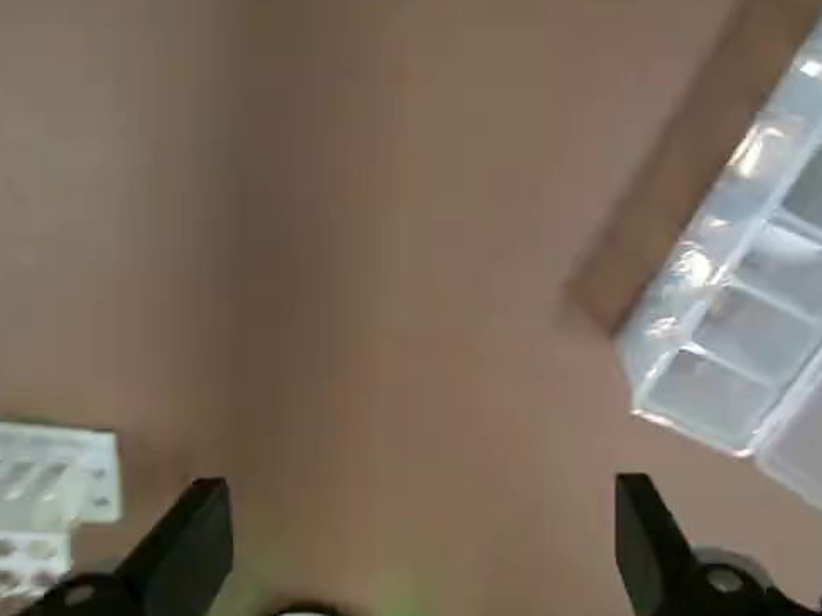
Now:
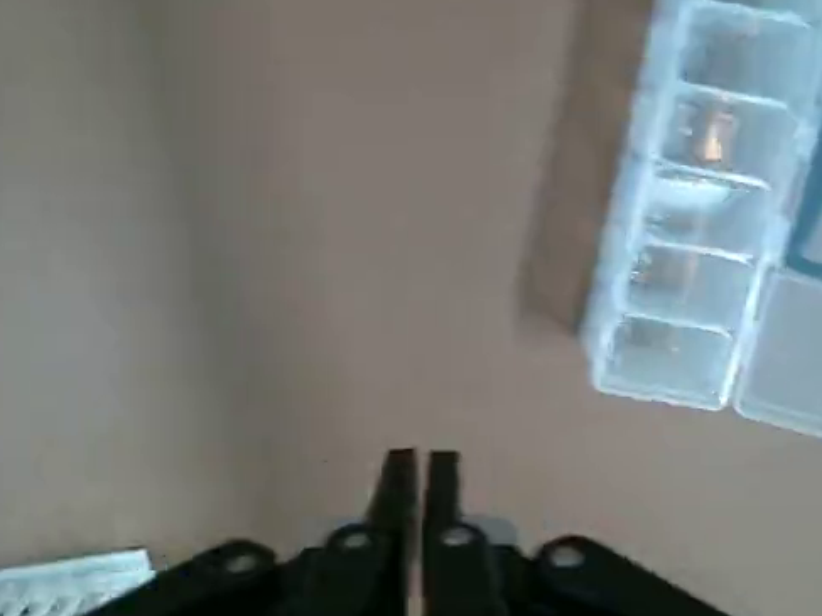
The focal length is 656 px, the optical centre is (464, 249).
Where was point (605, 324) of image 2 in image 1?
[657, 347]
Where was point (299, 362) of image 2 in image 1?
[326, 294]
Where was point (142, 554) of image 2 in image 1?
[110, 438]
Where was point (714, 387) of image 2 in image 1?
[744, 435]
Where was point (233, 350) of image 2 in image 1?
[260, 264]
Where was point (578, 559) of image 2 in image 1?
on the gripper
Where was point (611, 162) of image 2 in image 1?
[707, 183]
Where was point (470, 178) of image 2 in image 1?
[560, 157]
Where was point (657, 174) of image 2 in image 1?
[769, 220]
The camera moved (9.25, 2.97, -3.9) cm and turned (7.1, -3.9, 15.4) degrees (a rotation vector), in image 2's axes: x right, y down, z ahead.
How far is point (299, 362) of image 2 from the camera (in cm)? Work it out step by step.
In image 1: (326, 294)
Lens distortion: small
Without the rotation = (326, 294) rotated by (-7.1, 3.9, -15.4) degrees = (397, 405)
Parallax in x = 397 - 299 = 98 px
Pixels from centre = 397 - 464 = -67 px
Depth = (focal length * move right - pixels from centre * move ahead) / parallax = (656 * 9.25 - (-67) * (-3.9)) / 98 = (6068 - 261.3) / 98 = 5806.7 / 98 = 59.3 cm
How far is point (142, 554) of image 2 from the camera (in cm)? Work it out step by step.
In image 1: (110, 438)
Lens distortion: small
Without the rotation = (110, 438) rotated by (-7.1, 3.9, -15.4) degrees = (223, 606)
Parallax in x = 223 - 142 = 81 px
Pixels from centre = 223 - 464 = -241 px
Depth = (focal length * move right - pixels from centre * move ahead) / parallax = (656 * 9.25 - (-241) * (-3.9)) / 81 = (6068 - 939.9) / 81 = 5128.1 / 81 = 63.3 cm
